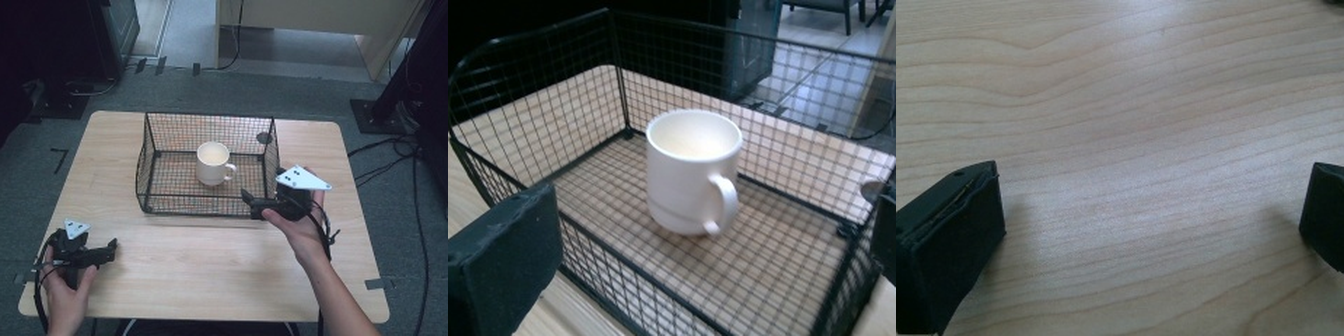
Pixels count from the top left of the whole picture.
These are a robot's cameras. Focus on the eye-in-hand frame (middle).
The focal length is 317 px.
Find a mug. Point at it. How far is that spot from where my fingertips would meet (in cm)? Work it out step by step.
Where the fingertips would meet: pixel (713, 198), depth ≈ 11.2 cm
Mug: pixel (693, 170), depth ≈ 24.0 cm
Forward = object depth - fingertip depth = 24.0 - 11.2 = 12.8 cm
Right of the fingertips ≈ -0.5 cm
Down from the fingertips ≈ -1.2 cm
Total distance = √(forward² + right² + down²) = √(12.8² + (-0.5)² + (-1.2)²) = 12.9 cm
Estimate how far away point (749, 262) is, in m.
0.28
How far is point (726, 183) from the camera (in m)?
0.24
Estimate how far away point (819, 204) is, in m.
0.34
